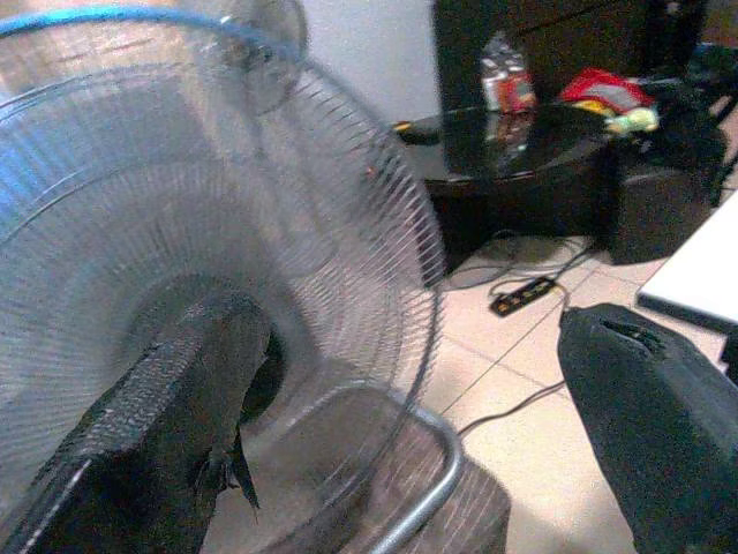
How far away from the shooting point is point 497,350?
44.86 inches

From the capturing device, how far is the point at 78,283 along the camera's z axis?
22.5cm

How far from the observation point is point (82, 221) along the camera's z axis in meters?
0.221

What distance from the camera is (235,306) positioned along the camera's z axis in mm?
88

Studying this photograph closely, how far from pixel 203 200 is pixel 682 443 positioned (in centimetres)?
23.4

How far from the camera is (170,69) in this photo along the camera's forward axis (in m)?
0.222

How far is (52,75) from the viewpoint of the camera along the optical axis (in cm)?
20.2

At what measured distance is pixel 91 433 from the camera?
5.9cm

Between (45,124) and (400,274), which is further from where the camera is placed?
(400,274)

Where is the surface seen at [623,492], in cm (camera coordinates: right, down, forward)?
(4.3, 3.6, 7.9)

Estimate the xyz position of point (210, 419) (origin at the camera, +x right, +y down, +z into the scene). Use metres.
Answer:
(-0.025, 0.022, 0.073)

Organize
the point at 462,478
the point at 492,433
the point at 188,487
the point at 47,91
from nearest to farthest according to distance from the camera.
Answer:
the point at 188,487 < the point at 47,91 < the point at 462,478 < the point at 492,433

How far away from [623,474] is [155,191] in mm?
231

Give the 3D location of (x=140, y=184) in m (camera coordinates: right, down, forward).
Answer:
(-0.115, -0.048, 0.231)

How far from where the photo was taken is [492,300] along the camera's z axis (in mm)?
1286

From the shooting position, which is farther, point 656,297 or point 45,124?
point 656,297

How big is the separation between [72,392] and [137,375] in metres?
0.197

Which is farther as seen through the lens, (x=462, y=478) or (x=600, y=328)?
(x=462, y=478)

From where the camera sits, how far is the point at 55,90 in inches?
8.06

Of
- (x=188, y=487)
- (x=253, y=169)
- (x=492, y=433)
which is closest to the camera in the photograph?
(x=188, y=487)

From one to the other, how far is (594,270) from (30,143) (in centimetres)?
132.7

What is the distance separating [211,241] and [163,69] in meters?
0.086

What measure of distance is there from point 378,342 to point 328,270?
57mm
